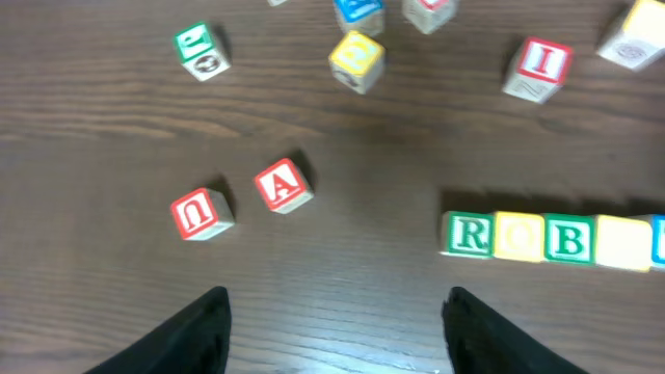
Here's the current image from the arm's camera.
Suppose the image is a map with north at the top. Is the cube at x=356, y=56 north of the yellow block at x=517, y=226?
Yes
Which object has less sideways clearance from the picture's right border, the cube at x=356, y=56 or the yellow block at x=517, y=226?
The yellow block
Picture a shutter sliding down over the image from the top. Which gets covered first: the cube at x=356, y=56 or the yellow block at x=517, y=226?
The cube
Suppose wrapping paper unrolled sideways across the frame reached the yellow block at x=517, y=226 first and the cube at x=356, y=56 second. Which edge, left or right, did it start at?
Right
